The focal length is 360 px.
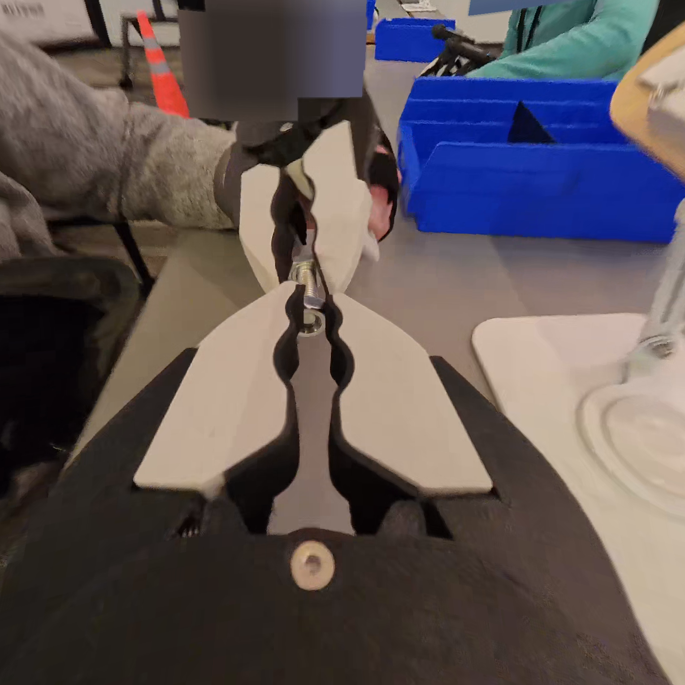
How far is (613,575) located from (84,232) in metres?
2.076

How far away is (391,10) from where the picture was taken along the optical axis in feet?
6.114

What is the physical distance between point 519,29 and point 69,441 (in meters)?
1.417

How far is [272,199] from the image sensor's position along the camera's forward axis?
0.182m

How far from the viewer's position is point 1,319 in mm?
246

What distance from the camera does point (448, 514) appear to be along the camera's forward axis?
65 millimetres

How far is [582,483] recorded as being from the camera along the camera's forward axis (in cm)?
23.7

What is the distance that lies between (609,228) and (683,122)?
264 millimetres

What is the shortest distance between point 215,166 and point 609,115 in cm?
50.2

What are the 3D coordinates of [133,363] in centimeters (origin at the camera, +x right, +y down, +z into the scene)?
(-16.7, 1.5, 27.4)

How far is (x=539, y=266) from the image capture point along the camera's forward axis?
14.75 inches

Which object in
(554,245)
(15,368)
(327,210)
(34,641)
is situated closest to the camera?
(34,641)

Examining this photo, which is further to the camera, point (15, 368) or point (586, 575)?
point (15, 368)

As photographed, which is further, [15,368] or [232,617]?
[15,368]

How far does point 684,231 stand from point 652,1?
1.004m

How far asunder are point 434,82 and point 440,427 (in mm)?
523

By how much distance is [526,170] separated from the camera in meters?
0.335

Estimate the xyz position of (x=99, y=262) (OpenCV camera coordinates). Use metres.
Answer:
(-0.212, -0.071, 0.290)

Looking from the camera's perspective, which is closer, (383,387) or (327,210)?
(383,387)

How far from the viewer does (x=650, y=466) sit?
9.38 inches

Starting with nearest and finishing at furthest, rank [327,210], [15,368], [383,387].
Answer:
[383,387]
[327,210]
[15,368]

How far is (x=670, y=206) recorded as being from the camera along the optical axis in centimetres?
36.6

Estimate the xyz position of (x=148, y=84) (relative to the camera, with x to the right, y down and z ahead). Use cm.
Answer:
(-179.8, -238.3, 297.9)
